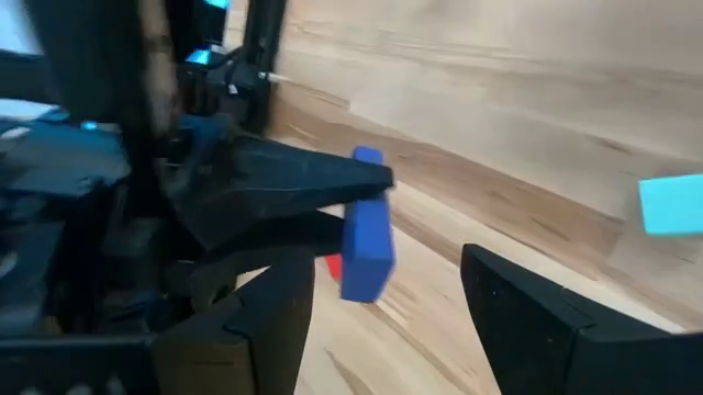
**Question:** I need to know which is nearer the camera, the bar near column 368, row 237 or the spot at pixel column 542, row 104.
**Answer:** The bar near column 368, row 237

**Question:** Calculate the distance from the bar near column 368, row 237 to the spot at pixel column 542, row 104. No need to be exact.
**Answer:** Approximately 195 mm

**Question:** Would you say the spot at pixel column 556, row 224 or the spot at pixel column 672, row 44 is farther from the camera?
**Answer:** The spot at pixel column 556, row 224

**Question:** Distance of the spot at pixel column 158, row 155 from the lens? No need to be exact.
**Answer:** Approximately 124 mm

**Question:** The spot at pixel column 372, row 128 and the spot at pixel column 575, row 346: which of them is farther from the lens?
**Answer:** The spot at pixel column 372, row 128

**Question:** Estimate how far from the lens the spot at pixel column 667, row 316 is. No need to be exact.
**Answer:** Approximately 205 mm

